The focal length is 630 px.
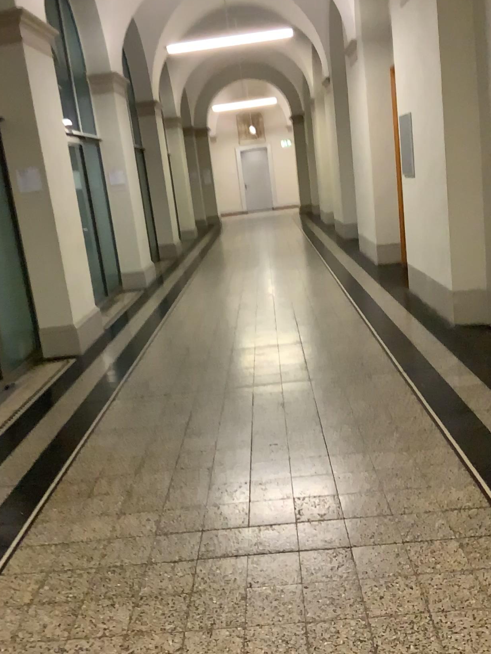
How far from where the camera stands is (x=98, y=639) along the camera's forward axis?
214 centimetres

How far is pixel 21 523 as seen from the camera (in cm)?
292

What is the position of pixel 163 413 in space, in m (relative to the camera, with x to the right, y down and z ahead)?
(-0.53, 0.56, 4.14)

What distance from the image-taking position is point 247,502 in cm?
291

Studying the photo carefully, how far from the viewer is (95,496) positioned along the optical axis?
311 cm

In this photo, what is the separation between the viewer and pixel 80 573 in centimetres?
250

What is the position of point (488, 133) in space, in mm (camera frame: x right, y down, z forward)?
(1842, -1469, 4802)

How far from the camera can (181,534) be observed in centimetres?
270

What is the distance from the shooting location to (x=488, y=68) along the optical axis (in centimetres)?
461

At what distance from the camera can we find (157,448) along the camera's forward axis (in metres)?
3.60

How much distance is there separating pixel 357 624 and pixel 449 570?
1.39 feet

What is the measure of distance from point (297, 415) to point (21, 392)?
224 cm

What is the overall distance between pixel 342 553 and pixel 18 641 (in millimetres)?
1193

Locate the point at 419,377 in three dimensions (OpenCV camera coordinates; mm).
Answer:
(1144, 331, 4207)

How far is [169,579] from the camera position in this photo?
2412mm

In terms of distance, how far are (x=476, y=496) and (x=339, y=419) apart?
3.58 ft

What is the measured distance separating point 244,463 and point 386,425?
2.77ft

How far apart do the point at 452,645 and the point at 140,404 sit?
110 inches
